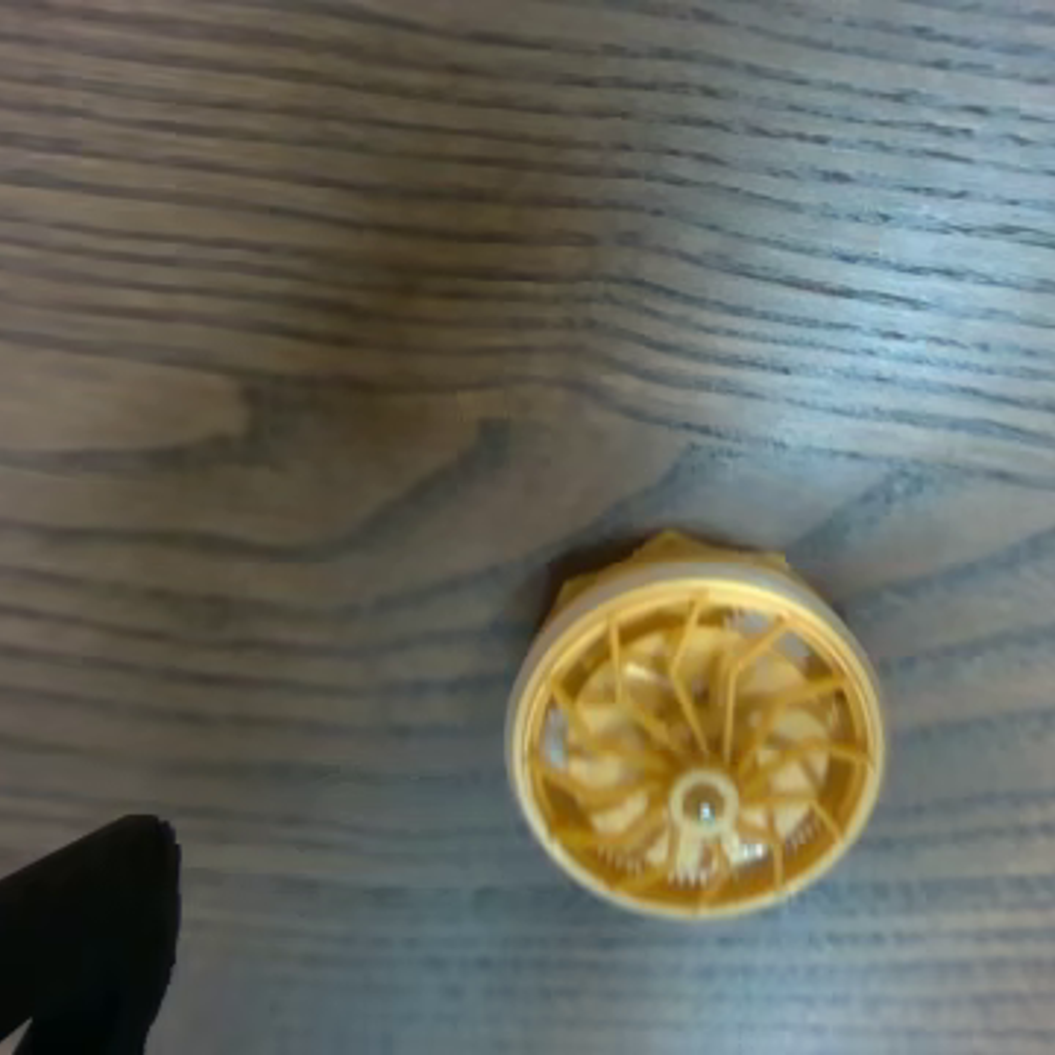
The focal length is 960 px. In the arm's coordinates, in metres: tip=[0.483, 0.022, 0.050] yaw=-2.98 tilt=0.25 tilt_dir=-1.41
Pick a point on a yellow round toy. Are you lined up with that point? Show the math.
Yellow round toy: pixel (693, 713)
Going straight down, the gripper lands at: (640, 739)
Offset right in the picture ~ 0.007 m
Offset up in the picture ~ 0.004 m
Picture right, in the arm's axes = (cos(yaw), sin(yaw)) = (cos(-2.98), sin(-2.98)) = (-0.987, -0.161)
Picture up, in the arm's axes = (-sin(yaw), cos(yaw)) = (0.161, -0.987)
Move = offset right * picture right + offset up * picture up = 0.007 * (-0.987, -0.161) + 0.004 * (0.161, -0.987) = (-0.006, -0.005) m
Goal = tip + move = (0.483, 0.022) + (-0.006, -0.005) = (0.477, 0.017) m
Length of the move = sqrt((-0.006)**2 + (-0.005)**2) = 0.008 m
Lined up (within 0.02 m)? 0.008 < 0.02, so yes
